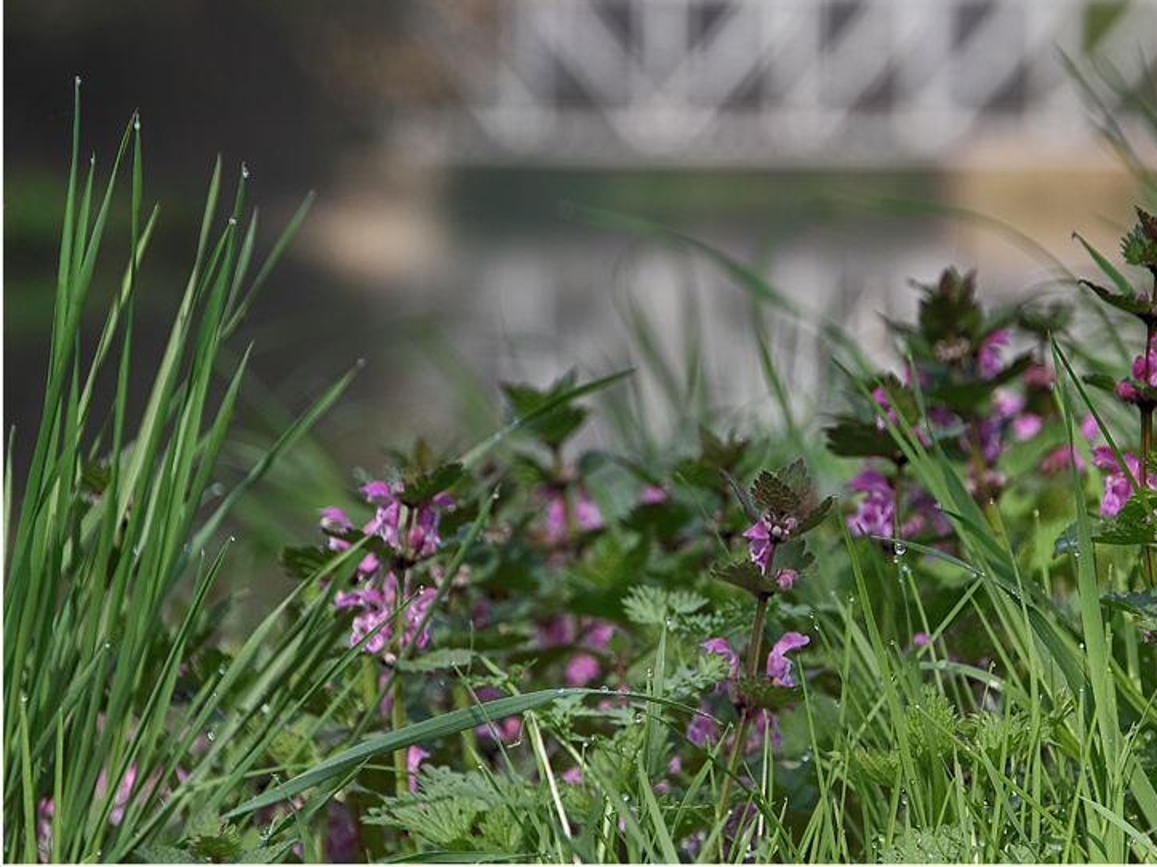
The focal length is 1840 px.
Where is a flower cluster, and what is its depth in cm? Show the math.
Pixel: (388, 587)
Endpoints: (384, 659), (394, 483)
Apparent size = √((394 - 384)² + (659 - 483)²) = 176 px
Physical size ≈ 7.3 cm
Distance from the camera = focal length · physical size / apparent size = 1840 · 7.3 / 176 = 76.3 cm
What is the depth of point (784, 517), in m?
0.683
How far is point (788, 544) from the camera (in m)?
0.675
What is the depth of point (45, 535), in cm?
68.6
